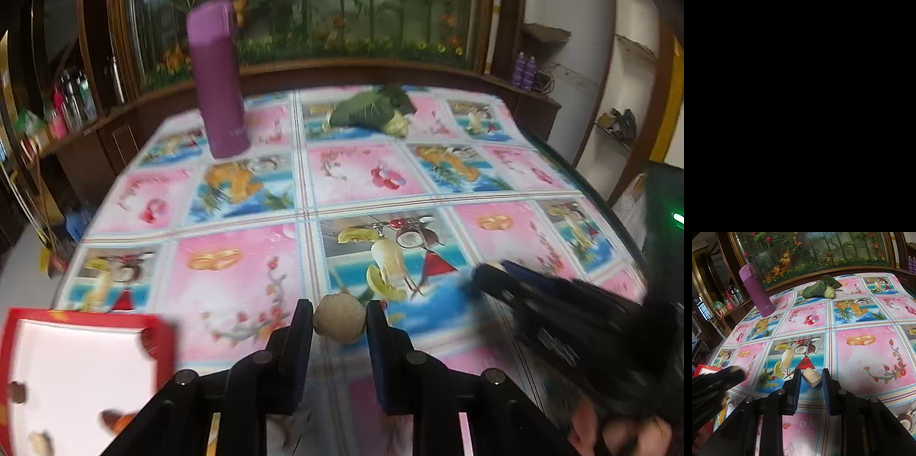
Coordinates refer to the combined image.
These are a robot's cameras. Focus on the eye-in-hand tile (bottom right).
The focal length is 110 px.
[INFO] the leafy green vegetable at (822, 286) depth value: 12.0 inches.
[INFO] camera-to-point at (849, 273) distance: 33.8 inches.
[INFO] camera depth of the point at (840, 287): 13.9 inches.
